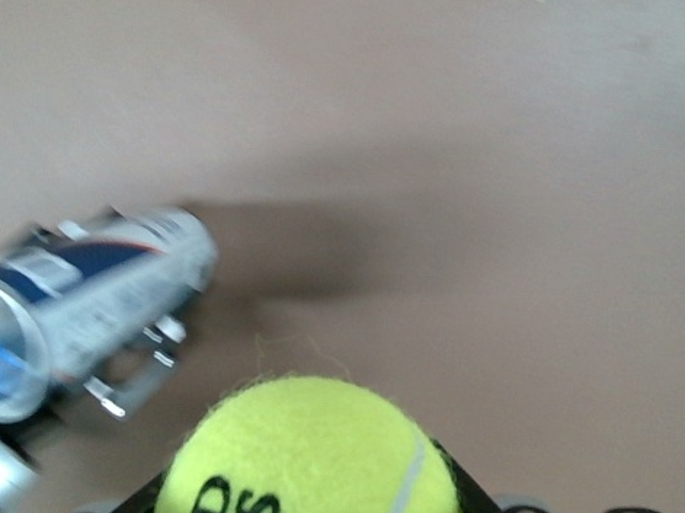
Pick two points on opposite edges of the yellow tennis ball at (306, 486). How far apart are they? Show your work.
True span ≈ 5.7 cm
Opposite edges: (163, 486), (453, 486)
Apparent span = 453 - 163 = 290 px
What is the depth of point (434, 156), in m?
0.411
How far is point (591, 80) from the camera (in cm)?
37.5
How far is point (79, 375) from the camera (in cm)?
31.1
